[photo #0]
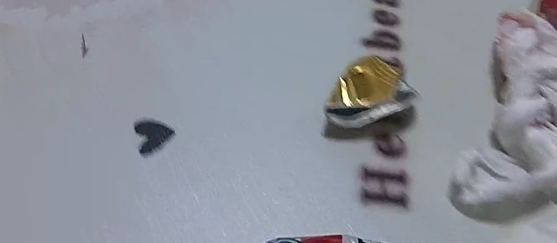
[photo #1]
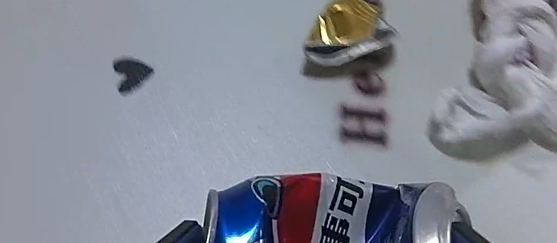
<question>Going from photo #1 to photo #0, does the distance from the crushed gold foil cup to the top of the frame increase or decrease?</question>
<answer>increase</answer>
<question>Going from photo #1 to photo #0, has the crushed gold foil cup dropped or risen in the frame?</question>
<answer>dropped</answer>
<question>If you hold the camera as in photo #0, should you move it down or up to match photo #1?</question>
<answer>down</answer>
